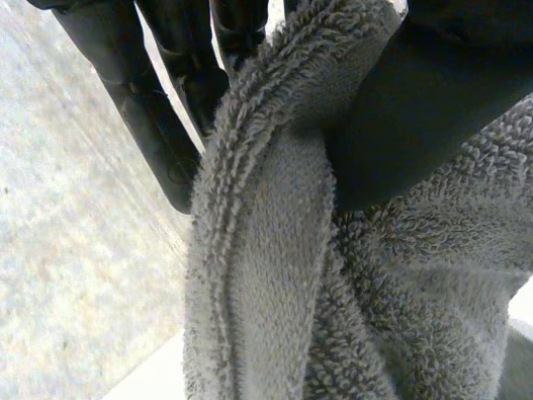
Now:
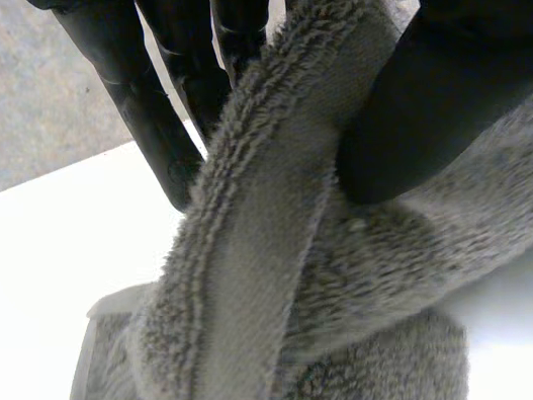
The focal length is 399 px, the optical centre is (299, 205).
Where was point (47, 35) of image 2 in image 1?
[10, 307]
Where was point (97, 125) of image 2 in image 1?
[83, 377]
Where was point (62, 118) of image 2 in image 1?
[42, 387]
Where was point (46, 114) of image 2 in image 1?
[23, 390]
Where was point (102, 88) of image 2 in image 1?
[81, 337]
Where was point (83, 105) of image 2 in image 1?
[63, 363]
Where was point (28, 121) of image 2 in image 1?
out of view
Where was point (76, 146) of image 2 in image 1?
out of view
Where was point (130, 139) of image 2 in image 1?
[123, 378]
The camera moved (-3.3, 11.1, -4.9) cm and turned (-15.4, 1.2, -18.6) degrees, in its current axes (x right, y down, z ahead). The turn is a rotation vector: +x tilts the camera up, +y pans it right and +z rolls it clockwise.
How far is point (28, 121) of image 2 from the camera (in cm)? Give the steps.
In image 1: out of view, so can't triangulate
Estimated depth ≈ 59.9 cm
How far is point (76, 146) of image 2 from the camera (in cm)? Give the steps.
In image 1: out of view, so can't triangulate
Estimated depth ≈ 64.1 cm
